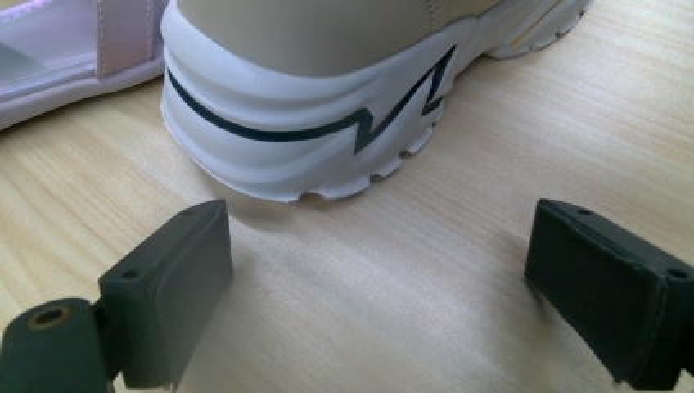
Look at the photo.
what is distance of the spot at pixel (339, 108) to the camera
(a) 6 centimetres (b) 9 centimetres
b
Which is closer to where the photo was taken from, the spot at pixel (285, 243) or the spot at pixel (23, 338)?
(a) the spot at pixel (23, 338) (b) the spot at pixel (285, 243)
a
closer one? the spot at pixel (198, 236) / the spot at pixel (586, 105)
(a) the spot at pixel (198, 236) (b) the spot at pixel (586, 105)
a
Is the spot at pixel (616, 153) less than 30 centimetres away from where the picture was taken?
(a) Yes (b) No
a
How far away does the spot at pixel (288, 195) sit from the point where this was shot?
(a) 5 centimetres (b) 2 centimetres (c) 22 centimetres (d) 10 centimetres
d
Could you work out the distance between the spot at pixel (288, 195) and the spot at pixel (586, 105)?
(a) 7 centimetres (b) 19 centimetres (c) 11 centimetres (d) 33 centimetres
c
How far does the spot at pixel (23, 338) sit from the spot at pixel (285, 243)?
(a) 54 centimetres (b) 26 centimetres (c) 6 centimetres (d) 13 centimetres
c
